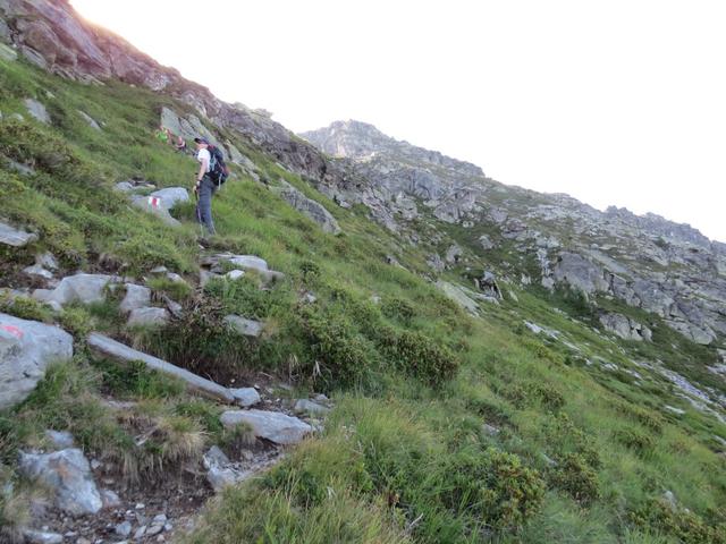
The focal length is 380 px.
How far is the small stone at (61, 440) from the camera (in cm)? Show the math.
Opposite edges: (47, 439), (73, 439)
Actual span ≈ 25.4 cm
Apparent span = 73 − 47 = 26 px
Distance from the camera = focal length × actual span ÷ apparent span = 380 × 25.4 ÷ 26 = 371.2 cm
